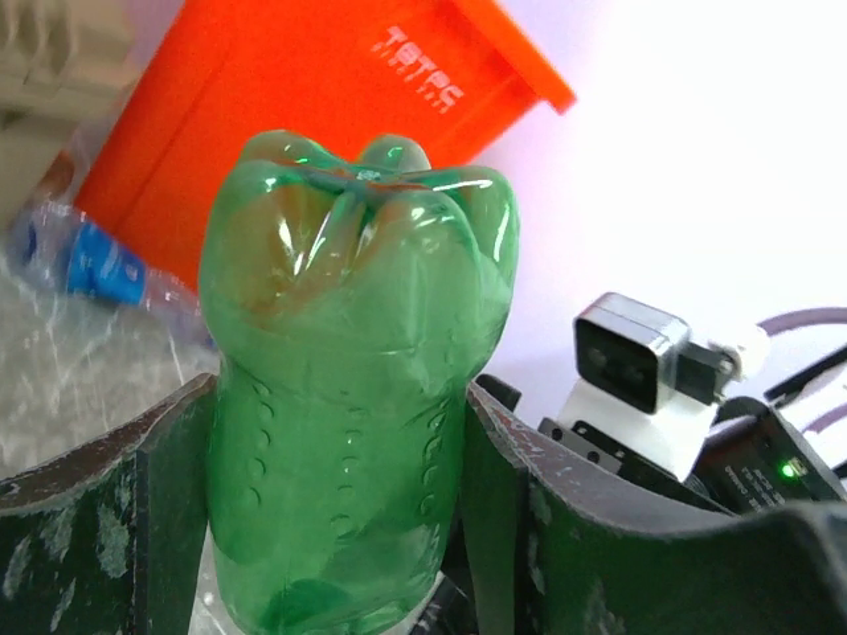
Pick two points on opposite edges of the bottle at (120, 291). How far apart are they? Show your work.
Physical span ≈ 18.2 cm
Edges: (16, 222), (199, 343)
Span in the image = √((199 - 16)² + (343 - 222)²) = 219 px
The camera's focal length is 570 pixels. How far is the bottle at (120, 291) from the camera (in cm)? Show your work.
Depth = focal length × physical span / span in the image = 570 × 18.2 / 219 = 47.4 cm
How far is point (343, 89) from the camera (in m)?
0.43
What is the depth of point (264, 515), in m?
0.12
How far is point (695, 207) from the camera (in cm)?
71.4
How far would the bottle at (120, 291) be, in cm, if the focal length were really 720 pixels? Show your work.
Depth = focal length × physical span / span in the image = 720 × 18.2 / 219 = 59.8 cm
